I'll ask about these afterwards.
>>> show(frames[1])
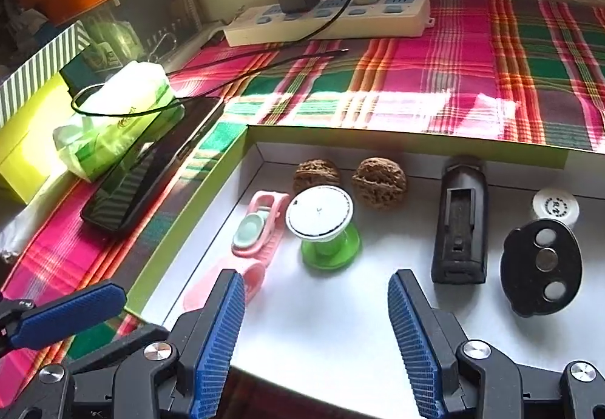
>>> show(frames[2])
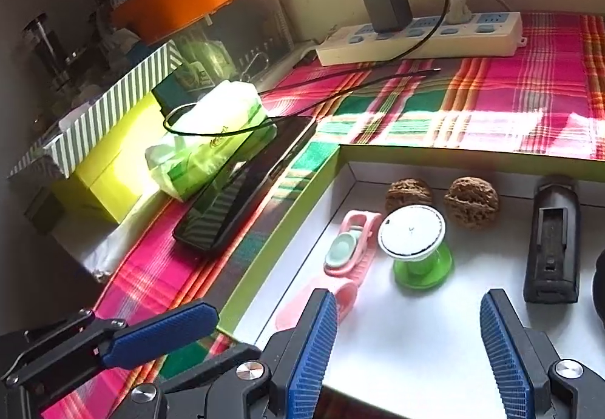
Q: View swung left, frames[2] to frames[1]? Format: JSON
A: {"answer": "no"}
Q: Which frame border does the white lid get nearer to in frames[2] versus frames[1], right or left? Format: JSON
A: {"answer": "right"}
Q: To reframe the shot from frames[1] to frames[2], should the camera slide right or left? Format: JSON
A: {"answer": "left"}
